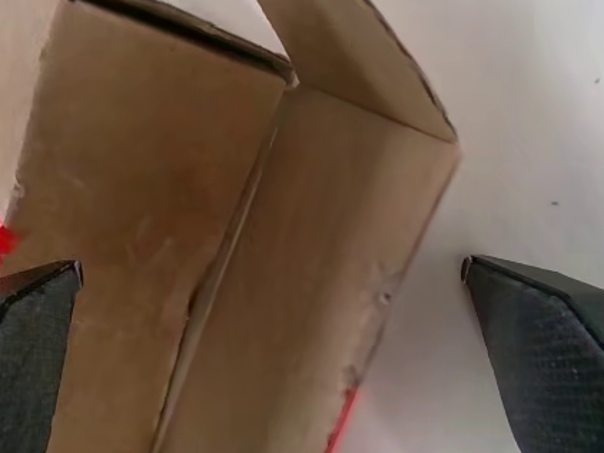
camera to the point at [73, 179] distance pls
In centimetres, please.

Somewhere near 10.1 centimeters.

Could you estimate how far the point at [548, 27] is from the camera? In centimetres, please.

Around 10.1 centimeters.

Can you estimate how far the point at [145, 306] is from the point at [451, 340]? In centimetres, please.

Best guess: 6.8 centimeters.

